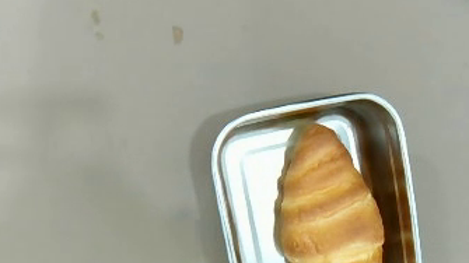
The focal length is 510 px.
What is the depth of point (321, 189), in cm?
32.5
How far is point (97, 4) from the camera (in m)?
0.334
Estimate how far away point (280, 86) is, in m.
0.351
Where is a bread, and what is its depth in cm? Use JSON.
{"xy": [329, 225], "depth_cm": 32.0}
